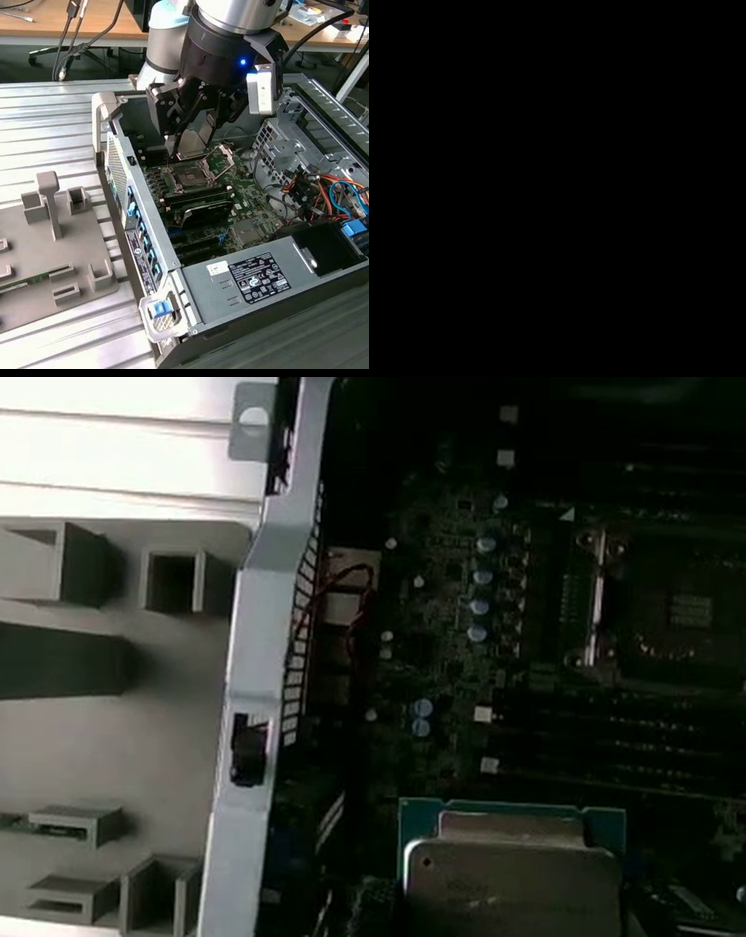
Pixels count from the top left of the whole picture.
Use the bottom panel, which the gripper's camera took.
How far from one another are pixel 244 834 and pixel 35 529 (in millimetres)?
210

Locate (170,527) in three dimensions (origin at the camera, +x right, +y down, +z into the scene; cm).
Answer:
(-9.9, -6.3, 36.2)

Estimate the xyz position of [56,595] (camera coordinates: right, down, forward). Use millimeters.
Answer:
(-142, -27, 330)

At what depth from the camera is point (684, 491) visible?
1.087 feet

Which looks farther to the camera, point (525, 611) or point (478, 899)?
point (525, 611)

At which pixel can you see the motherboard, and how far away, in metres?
(489, 595), 0.337 metres

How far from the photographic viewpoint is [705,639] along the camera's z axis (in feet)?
1.078

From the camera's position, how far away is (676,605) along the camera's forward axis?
330 millimetres

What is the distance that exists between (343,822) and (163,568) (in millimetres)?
138

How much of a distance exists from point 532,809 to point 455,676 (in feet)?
0.579

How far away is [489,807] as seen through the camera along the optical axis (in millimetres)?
163

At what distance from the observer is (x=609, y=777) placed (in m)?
0.330

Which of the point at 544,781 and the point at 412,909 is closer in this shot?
the point at 412,909

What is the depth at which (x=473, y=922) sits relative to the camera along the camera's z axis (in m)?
0.145

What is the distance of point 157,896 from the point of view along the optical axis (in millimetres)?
348

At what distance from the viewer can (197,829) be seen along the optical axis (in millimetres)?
358

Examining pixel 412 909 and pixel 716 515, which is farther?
pixel 716 515

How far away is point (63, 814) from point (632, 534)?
0.288 meters

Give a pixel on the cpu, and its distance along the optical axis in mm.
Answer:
(512,890), 145 mm
